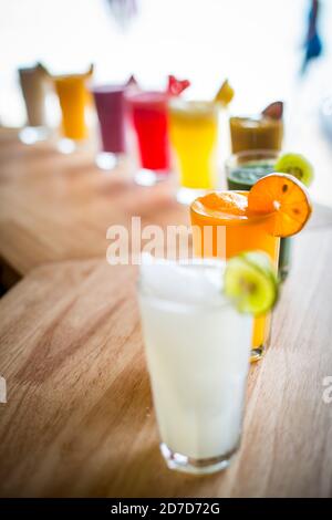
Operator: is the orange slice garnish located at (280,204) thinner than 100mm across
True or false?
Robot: true
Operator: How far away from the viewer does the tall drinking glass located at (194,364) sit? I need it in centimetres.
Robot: The depth is 62.8cm.
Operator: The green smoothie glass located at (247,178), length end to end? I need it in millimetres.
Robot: It comes to about 144mm.
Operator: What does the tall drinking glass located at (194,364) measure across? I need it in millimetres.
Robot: About 78mm, judging by the image.
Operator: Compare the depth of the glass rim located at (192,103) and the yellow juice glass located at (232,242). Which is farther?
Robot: The glass rim, I'd say.
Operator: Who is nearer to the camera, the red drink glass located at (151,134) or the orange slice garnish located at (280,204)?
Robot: The nearer one is the orange slice garnish.
